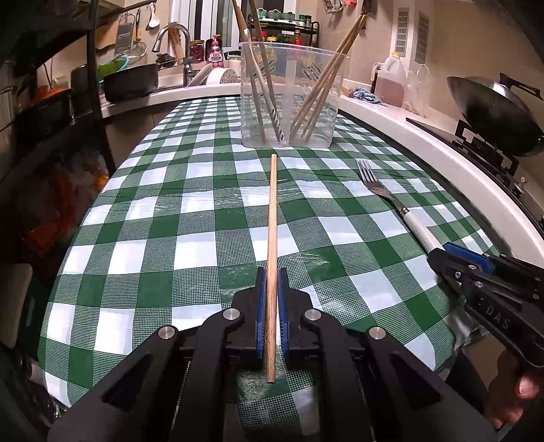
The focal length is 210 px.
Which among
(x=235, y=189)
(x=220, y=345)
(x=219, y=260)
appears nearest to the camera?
(x=220, y=345)

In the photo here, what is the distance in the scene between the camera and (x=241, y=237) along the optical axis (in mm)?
155

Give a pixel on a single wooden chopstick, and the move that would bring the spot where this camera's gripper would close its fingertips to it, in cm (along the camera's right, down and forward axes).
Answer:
(272, 218), offset (0.0, -3.7, 3.8)

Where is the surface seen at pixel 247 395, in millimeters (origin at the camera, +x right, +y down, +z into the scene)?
(-12, 84, 74)

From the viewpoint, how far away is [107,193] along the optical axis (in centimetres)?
18.6

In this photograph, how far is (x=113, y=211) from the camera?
0.544ft

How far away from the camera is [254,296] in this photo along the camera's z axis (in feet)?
0.308

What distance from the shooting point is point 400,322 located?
0.103 meters

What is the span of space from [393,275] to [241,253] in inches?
4.49

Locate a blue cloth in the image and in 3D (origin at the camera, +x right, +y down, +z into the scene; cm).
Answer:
[368,95], at (30.4, -40.3, 53.1)

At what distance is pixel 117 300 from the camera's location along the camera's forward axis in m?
0.103

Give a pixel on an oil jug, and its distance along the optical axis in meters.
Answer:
(390, 82), 0.601 meters

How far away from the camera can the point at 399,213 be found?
19.1 centimetres

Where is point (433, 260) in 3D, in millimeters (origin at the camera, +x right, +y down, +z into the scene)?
(136, 33, 137)

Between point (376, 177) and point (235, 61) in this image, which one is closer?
point (376, 177)

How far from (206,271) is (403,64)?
105.6 centimetres

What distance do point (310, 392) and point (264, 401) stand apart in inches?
0.90

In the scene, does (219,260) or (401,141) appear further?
(401,141)

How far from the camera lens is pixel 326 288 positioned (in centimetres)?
12.3

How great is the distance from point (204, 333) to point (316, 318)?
0.044 m

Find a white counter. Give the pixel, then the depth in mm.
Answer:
[425, 136], 287 mm

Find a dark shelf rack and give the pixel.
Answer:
(95, 85)

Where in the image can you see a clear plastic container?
(294, 95)
